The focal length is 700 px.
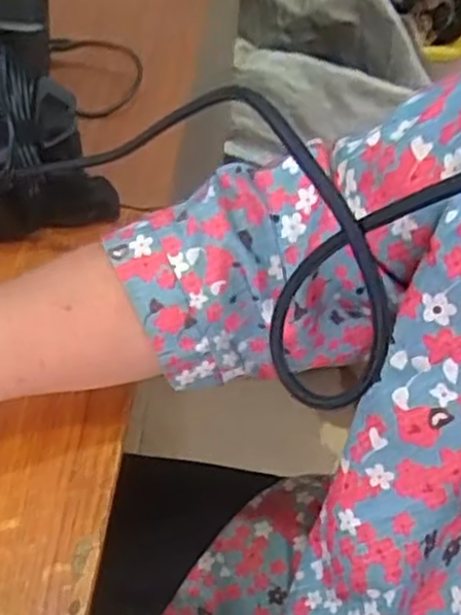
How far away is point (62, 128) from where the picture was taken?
478 millimetres

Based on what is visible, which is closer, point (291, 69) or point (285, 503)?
point (285, 503)

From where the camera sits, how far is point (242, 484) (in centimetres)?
50.0

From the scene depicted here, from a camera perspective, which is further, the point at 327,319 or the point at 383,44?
the point at 383,44

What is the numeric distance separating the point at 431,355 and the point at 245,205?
0.401 feet

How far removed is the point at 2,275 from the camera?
0.471 meters

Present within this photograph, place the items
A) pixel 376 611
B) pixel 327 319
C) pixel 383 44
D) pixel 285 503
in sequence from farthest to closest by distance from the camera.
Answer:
pixel 383 44, pixel 285 503, pixel 327 319, pixel 376 611

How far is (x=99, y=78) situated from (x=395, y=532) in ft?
1.570

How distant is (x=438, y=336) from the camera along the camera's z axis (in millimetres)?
277

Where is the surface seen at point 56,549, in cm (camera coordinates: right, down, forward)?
(-9.0, 12.4, 33.9)

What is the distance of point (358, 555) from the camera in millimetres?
320

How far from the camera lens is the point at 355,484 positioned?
0.317 m

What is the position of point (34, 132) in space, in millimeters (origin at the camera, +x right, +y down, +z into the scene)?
(-125, -105, 465)

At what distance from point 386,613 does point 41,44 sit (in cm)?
50.6

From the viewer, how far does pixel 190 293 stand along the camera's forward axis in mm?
348

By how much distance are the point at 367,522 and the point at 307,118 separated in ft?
2.050

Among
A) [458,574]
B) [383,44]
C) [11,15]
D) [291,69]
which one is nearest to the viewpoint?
[458,574]

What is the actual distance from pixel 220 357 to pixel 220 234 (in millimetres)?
65

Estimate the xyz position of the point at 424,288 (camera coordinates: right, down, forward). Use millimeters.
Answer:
(68, -3, 274)

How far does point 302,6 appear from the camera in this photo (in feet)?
3.365

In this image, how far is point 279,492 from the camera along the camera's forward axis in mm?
479

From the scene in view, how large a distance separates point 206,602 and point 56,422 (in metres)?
0.157
